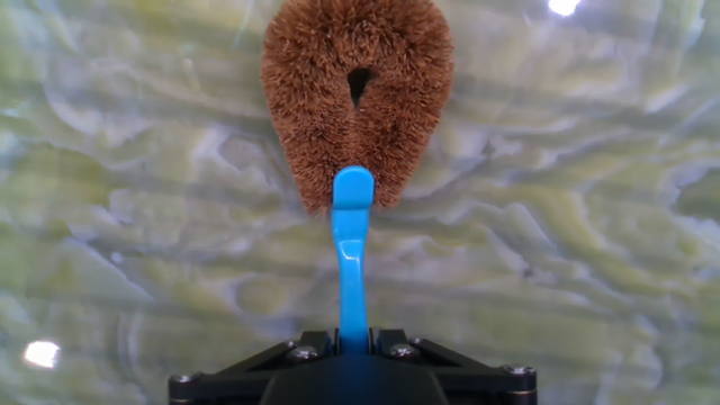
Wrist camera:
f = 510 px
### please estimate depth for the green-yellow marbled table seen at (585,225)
28.1 cm

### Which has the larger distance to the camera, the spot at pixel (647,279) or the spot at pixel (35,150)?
the spot at pixel (647,279)

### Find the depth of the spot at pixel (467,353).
32.0 cm

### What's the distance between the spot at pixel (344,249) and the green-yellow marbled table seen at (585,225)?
16.5 cm

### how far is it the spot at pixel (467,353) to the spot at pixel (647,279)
11.4 cm

